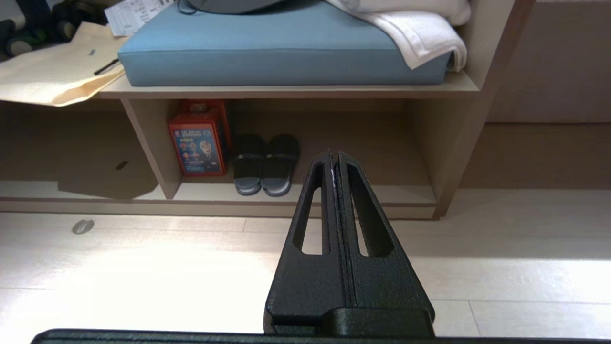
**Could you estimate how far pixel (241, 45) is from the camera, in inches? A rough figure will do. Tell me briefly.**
The range from the camera to pixel (241, 45) is 26 in.

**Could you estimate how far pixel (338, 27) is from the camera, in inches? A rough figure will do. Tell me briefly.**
The range from the camera to pixel (338, 27) is 27 in.

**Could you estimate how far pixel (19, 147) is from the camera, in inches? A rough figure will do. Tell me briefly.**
The range from the camera to pixel (19, 147) is 44 in.

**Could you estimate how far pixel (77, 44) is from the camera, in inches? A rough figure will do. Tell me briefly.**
The range from the camera to pixel (77, 44) is 35 in.

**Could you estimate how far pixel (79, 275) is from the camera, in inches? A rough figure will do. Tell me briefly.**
The range from the camera to pixel (79, 275) is 33 in.

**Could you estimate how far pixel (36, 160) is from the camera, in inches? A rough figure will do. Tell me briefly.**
The range from the camera to pixel (36, 160) is 42 in.

